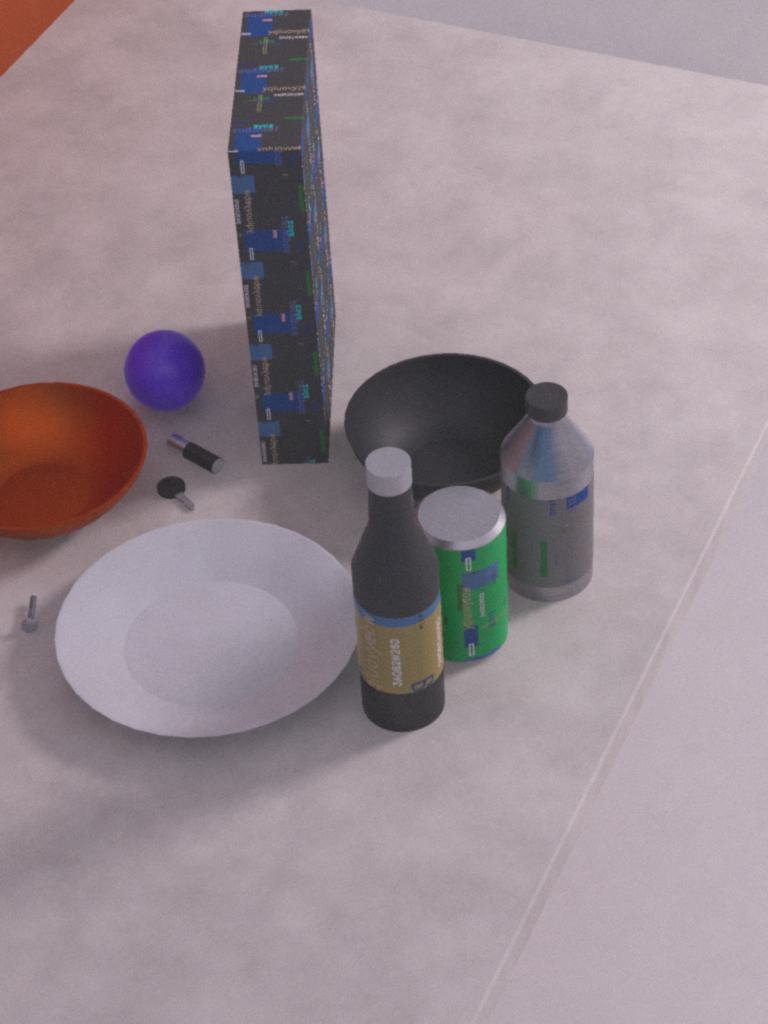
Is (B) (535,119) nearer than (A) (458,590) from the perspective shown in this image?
No

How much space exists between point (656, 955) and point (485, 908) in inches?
40.84

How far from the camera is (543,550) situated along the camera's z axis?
181.9cm

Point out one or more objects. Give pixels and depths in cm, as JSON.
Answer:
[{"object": "can", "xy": [468, 569], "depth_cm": 174.4}, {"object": "battery", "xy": [194, 453], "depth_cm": 198.0}]

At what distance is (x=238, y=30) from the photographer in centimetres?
246.4

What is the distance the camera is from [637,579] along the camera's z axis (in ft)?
6.130

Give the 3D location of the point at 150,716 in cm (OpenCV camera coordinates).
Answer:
(-16.7, 14.6, 177.0)

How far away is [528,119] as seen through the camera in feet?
7.626

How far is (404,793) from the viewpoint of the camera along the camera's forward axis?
67.90 inches

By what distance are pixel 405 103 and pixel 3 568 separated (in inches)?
27.29

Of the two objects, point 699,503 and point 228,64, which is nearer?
point 699,503

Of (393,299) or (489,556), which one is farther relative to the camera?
(393,299)

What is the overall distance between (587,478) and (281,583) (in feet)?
0.824

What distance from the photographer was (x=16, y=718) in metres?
1.795

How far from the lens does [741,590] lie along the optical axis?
3.034 m

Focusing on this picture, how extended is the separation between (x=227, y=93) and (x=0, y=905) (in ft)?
3.221

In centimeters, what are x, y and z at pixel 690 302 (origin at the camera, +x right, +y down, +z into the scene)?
(26.1, -17.8, 211.1)

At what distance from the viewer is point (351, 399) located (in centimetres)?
195.5
